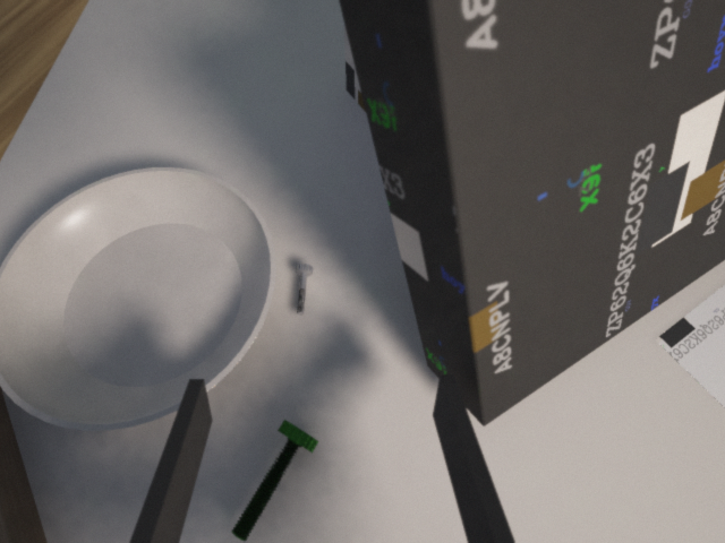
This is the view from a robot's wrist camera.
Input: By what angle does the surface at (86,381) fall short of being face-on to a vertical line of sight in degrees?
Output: 38 deg
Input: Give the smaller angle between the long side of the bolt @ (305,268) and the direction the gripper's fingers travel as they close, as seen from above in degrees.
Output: 86 deg
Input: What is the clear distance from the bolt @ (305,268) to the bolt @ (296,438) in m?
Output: 0.042 m
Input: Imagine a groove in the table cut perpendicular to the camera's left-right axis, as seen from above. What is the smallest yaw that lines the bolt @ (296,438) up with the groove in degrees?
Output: 29 deg
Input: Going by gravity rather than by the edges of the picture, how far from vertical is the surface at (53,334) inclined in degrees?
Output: 51 deg
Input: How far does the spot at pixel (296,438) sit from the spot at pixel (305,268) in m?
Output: 0.068 m
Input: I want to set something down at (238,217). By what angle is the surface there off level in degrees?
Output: 49 deg
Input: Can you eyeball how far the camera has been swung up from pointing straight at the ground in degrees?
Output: 26 deg
